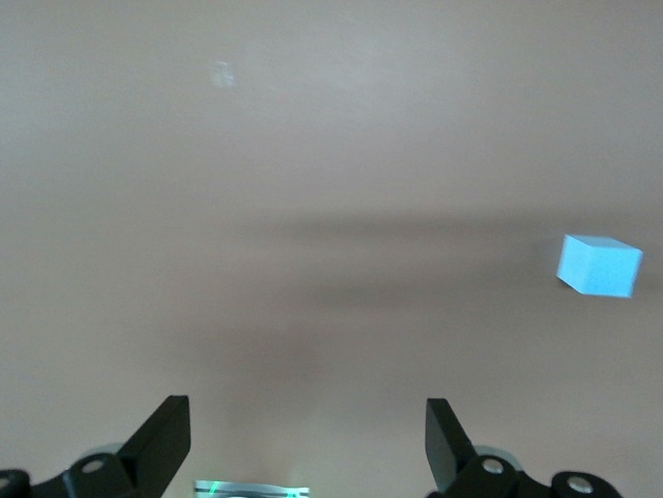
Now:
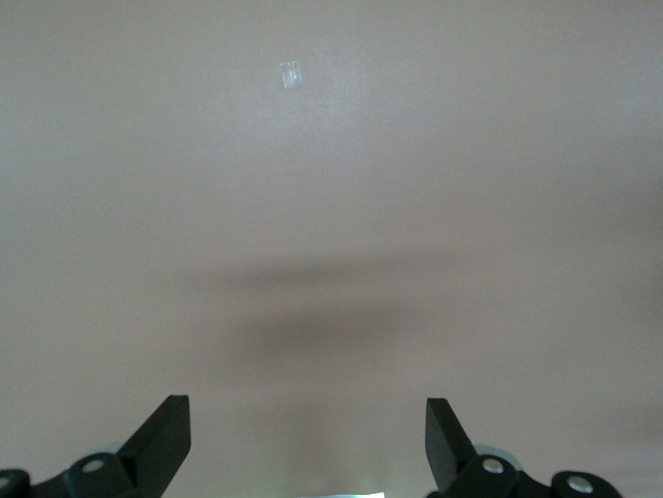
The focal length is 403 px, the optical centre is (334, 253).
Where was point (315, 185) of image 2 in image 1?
[245, 190]
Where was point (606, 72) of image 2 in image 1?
[560, 93]
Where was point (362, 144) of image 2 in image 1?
[292, 153]
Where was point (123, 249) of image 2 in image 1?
[61, 237]
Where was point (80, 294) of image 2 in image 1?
[23, 275]
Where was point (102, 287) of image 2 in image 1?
[42, 271]
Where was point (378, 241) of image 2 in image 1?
[307, 251]
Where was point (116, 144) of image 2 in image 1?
[51, 135]
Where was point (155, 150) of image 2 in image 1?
[89, 144]
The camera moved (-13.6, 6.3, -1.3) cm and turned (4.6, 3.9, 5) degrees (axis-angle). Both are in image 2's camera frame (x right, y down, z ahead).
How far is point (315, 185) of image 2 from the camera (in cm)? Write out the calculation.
In image 1: (245, 190)
Lens distortion: small
Without the rotation = (245, 190) rotated by (-4.6, -3.9, -5) degrees = (213, 231)
Shift in x = 213 - 315 = -102 px
Pixels from centre = 213 - 334 = -121 px
Depth = (focal length × move right - pixels from centre × move ahead) / shift = (403 × (-13.6) - (-121) × (-1.3)) / (-102) = (-5480.8 - 157.3) / (-102) = -5638.1 / (-102) = 55.3 cm
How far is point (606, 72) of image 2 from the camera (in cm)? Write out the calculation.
In image 1: (560, 93)
Lens distortion: small
Without the rotation = (560, 93) rotated by (-4.6, -3.9, -5) degrees = (507, 117)
Shift in x = 507 - 606 = -99 px
Pixels from centre = 507 - 334 = 173 px
Depth = (focal length × move right - pixels from centre × move ahead) / shift = (403 × (-13.6) - 173 × (-1.3)) / (-99) = (-5480.8 - (-224.9)) / (-99) = -5255.9 / (-99) = 53.1 cm
